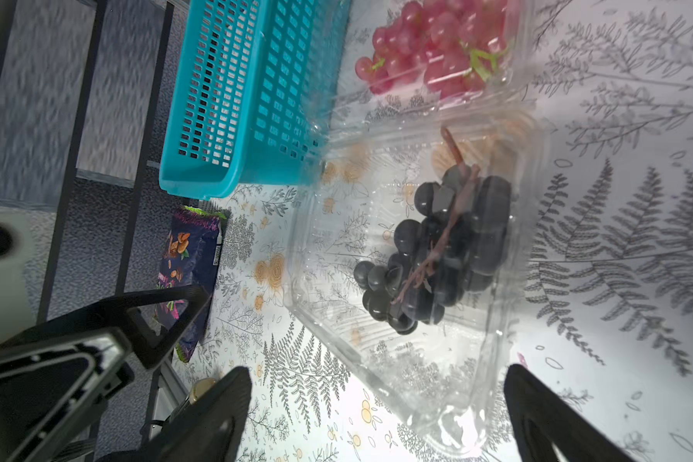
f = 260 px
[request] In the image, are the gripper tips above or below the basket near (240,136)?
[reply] The gripper tips appear below the basket near (240,136) in the image.
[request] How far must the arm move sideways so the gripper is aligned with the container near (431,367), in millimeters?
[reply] Estimate: 42 mm to the right.
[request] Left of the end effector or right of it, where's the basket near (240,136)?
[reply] My answer: left.
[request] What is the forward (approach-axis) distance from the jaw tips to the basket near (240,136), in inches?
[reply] 5.8 in ahead.
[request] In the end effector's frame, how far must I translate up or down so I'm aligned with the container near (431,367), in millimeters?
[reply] Shift 83 mm down.
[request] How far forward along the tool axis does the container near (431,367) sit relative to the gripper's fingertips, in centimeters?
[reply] 6.9 cm ahead.
